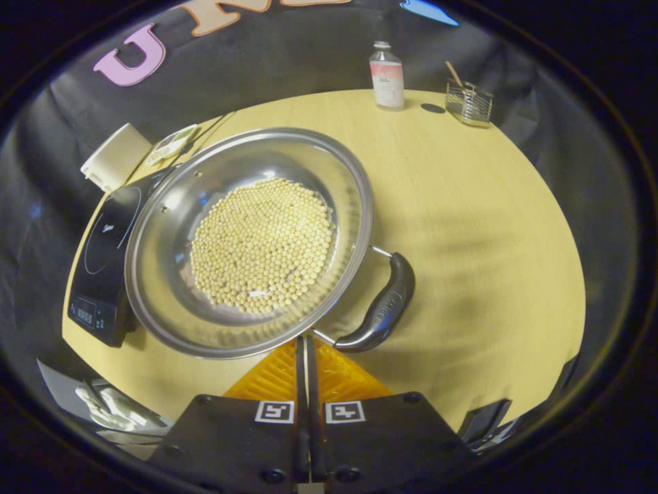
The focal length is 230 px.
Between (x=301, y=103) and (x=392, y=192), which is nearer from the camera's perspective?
(x=392, y=192)

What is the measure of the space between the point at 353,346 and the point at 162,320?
0.18 m

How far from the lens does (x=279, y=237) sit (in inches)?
9.48

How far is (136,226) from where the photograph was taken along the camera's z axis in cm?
19.9

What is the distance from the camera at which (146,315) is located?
0.499 ft

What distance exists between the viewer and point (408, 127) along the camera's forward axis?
0.33 meters

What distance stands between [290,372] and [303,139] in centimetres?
24.6

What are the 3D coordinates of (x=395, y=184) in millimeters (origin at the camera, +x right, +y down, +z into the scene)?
(88, -93, 269)

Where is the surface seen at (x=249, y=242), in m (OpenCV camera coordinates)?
(-0.092, -0.006, 0.243)

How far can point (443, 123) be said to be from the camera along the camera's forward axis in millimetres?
332

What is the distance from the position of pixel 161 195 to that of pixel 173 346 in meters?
0.22

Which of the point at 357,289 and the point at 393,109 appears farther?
the point at 393,109

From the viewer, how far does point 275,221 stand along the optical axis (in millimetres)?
251

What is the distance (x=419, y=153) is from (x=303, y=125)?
234 millimetres

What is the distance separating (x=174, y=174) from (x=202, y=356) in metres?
0.26

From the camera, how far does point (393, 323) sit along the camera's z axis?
14.6 cm

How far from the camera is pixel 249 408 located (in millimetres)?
56

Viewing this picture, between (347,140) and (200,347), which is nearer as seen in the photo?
(200,347)

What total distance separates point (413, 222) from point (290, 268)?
149 mm

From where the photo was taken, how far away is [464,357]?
0.16 meters

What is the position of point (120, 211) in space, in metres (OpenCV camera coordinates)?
(-0.378, -0.079, 0.261)

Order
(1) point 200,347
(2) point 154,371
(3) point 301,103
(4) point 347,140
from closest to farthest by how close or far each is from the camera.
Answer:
(1) point 200,347 < (2) point 154,371 < (4) point 347,140 < (3) point 301,103

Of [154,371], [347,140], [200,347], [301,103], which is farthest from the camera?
[301,103]
